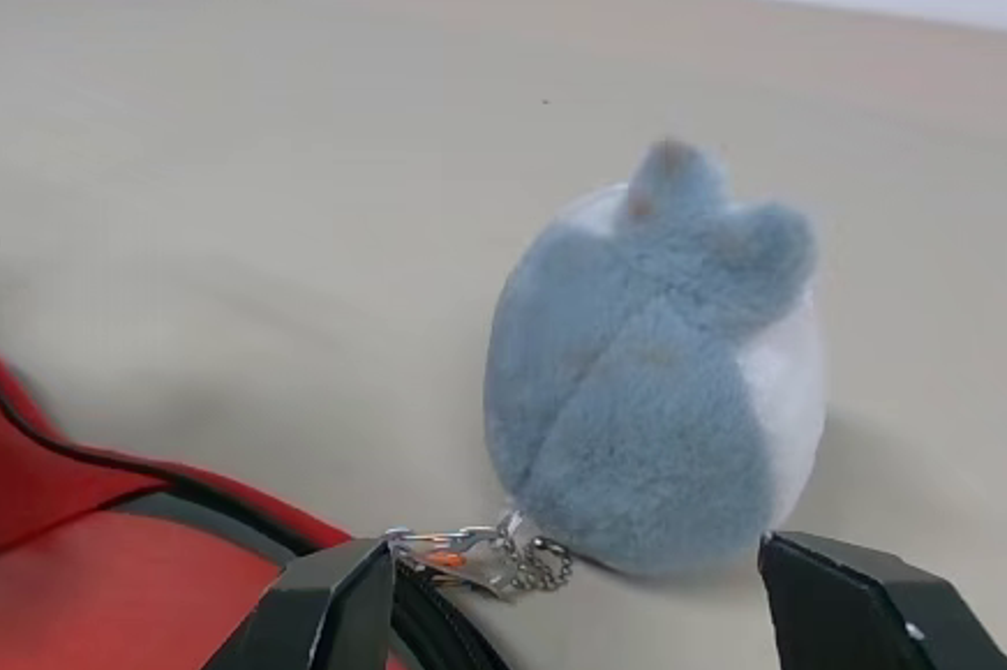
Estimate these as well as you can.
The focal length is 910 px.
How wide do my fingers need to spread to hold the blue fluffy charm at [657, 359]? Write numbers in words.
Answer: six centimetres
